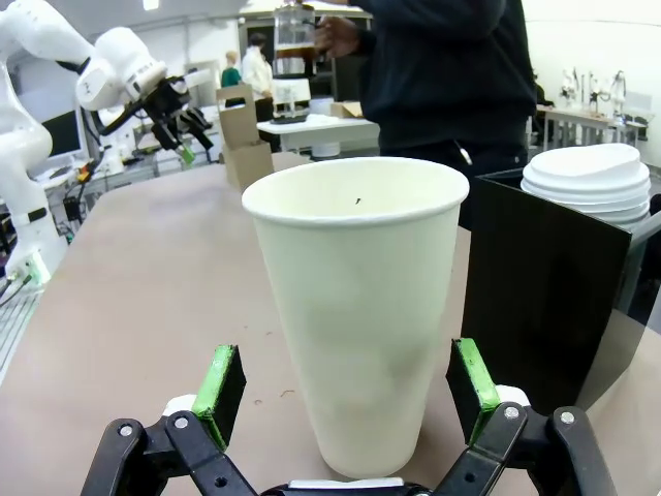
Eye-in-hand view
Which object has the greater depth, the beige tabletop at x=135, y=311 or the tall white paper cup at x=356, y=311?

the beige tabletop

